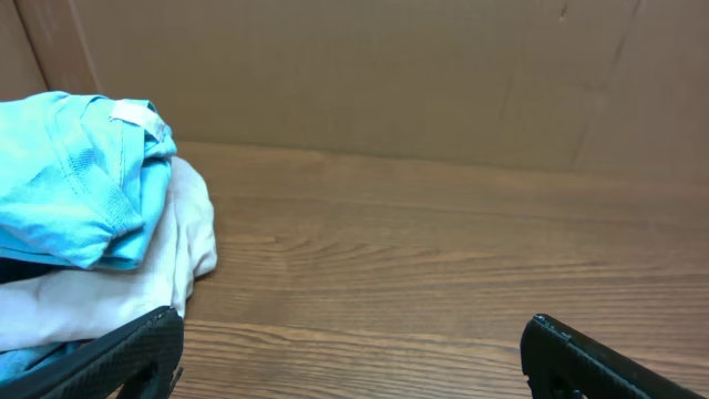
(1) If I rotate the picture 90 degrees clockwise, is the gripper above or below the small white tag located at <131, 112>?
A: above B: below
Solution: B
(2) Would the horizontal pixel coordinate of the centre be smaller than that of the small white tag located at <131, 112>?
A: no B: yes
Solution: A
